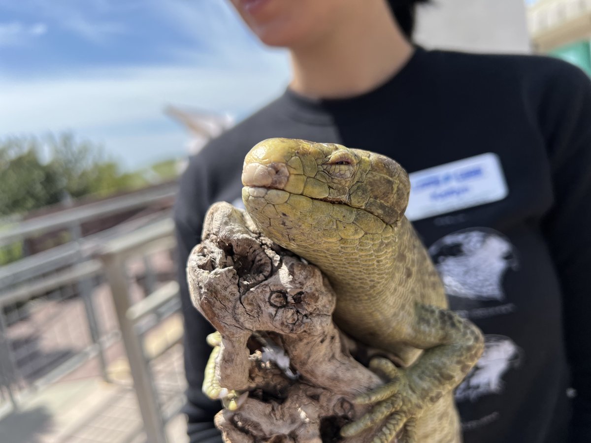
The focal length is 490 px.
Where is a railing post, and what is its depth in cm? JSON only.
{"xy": [88, 300], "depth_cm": 247.0}
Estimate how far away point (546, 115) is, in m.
1.108
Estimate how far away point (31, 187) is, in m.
2.754
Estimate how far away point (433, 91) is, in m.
1.169
